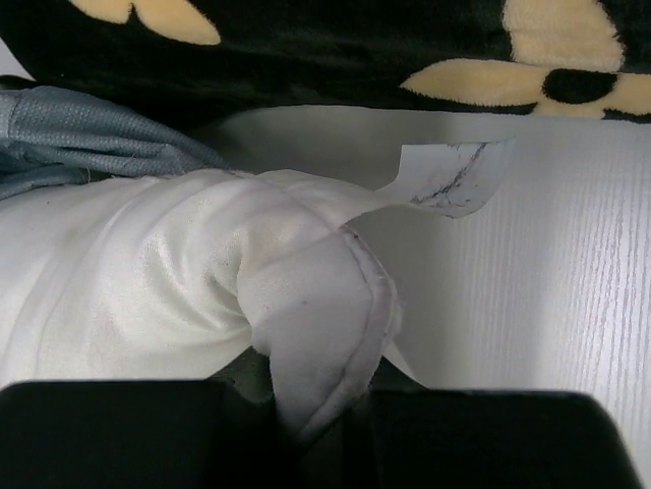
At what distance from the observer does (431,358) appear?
324 mm

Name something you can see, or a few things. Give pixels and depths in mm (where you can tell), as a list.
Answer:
- pillowcase (82, 133)
- white label (448, 178)
- black pillow (306, 52): 235 mm

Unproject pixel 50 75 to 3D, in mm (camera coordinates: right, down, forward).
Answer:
(-218, -136, 313)

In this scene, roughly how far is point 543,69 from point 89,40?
0.920 ft

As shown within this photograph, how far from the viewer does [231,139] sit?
0.374 meters

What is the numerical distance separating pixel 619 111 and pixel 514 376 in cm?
19.2

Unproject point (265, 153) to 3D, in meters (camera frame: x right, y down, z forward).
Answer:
(-0.054, -0.085, 0.360)

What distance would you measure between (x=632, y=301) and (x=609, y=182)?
3.12 inches

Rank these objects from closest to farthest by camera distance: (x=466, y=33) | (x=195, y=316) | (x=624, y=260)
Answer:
1. (x=195, y=316)
2. (x=466, y=33)
3. (x=624, y=260)

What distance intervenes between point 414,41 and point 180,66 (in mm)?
163

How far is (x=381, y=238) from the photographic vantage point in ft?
1.067

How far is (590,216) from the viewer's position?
0.852 feet

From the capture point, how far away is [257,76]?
10.58 inches

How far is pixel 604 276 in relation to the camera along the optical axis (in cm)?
26.3

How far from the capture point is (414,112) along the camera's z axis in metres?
0.297

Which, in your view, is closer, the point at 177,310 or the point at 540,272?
the point at 177,310

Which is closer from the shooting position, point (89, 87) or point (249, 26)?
point (249, 26)

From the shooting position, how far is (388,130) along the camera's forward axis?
12.14 inches
